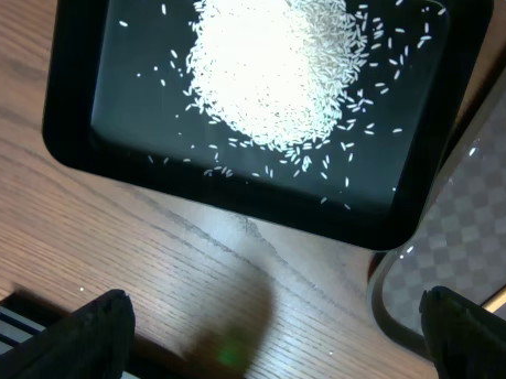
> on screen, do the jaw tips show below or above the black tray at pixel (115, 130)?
below
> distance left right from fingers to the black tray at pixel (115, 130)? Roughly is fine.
left: 0.13 m
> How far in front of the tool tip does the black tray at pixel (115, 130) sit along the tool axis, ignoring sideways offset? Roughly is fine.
about 0.20 m
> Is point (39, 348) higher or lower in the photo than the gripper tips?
lower
